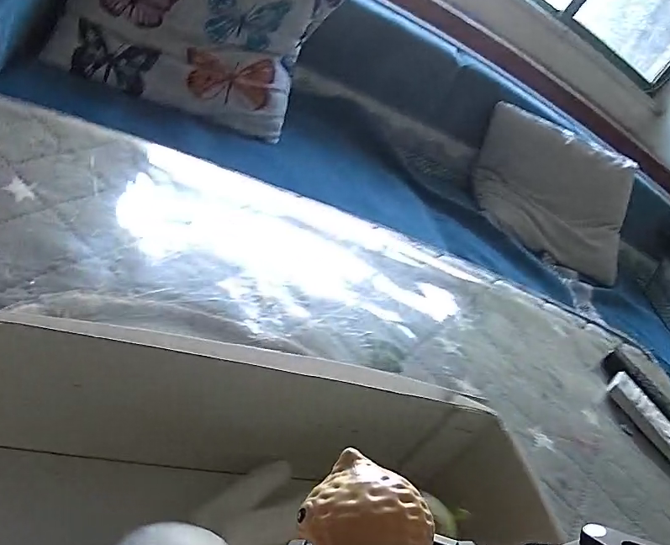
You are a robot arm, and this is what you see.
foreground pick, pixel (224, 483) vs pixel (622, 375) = pixel (224, 483)
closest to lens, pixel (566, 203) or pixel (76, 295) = pixel (76, 295)
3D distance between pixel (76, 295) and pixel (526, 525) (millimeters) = 260
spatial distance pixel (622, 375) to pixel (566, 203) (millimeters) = 1471
